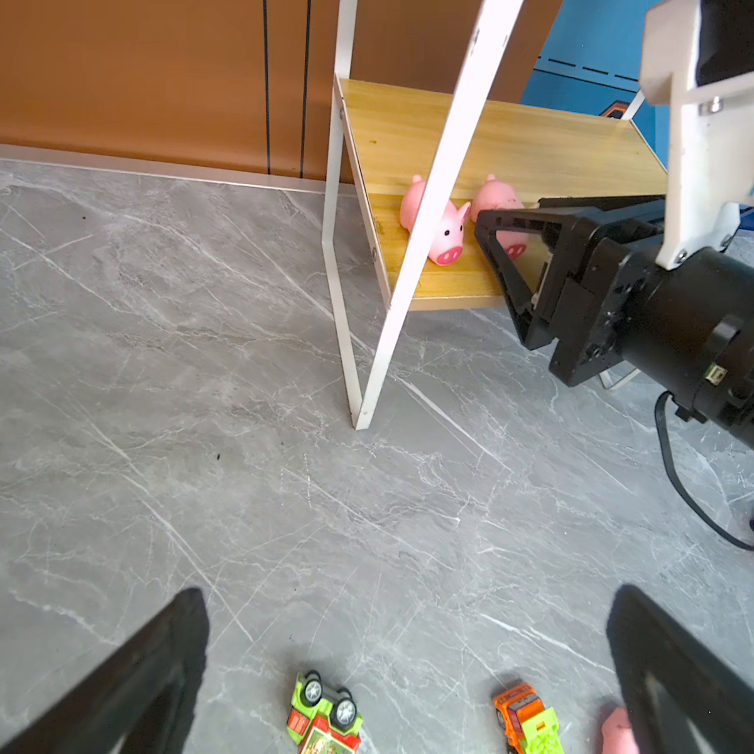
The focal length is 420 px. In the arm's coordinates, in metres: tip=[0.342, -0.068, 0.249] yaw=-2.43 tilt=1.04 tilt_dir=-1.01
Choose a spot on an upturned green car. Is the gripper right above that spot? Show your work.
Upturned green car: pixel (323, 712)
Where the gripper would land: (318, 640)
Offset right in the image ~ 0.005 m
Offset up in the image ~ -0.034 m
Image right, in the arm's axes = (cos(yaw), sin(yaw)) = (cos(-2.43), sin(-2.43)) = (-0.757, -0.653)
Image up, in the arm's axes = (-sin(yaw), cos(yaw)) = (0.653, -0.757)
Move = offset right * image right + offset up * image up = 0.005 * (-0.757, -0.653) + (-0.034) * (0.653, -0.757) = (-0.026, 0.022) m
Goal = tip + move = (0.342, -0.068) + (-0.026, 0.022) = (0.316, -0.046) m
Length of the move = sqrt((-0.026)**2 + 0.022**2) = 0.034 m
Lined up (within 0.02 m)? 0.034 >= 0.02, so no
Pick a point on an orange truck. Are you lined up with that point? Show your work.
Orange truck: pixel (526, 721)
Where the gripper would land: (318, 640)
Offset right in the image ~ 0.133 m
Offset up in the image ~ -0.042 m
Image right, in the arm's axes = (cos(yaw), sin(yaw)) = (cos(-2.43), sin(-2.43)) = (-0.757, -0.653)
Image up, in the arm's axes = (-sin(yaw), cos(yaw)) = (0.653, -0.757)
Move = offset right * image right + offset up * image up = 0.133 * (-0.757, -0.653) + (-0.042) * (0.653, -0.757) = (-0.128, -0.055) m
Goal = tip + move = (0.342, -0.068) + (-0.128, -0.055) = (0.214, -0.123) m
Length of the move = sqrt((-0.128)**2 + (-0.055)**2) = 0.139 m
Lined up (within 0.02 m)? 0.139 >= 0.02, so no
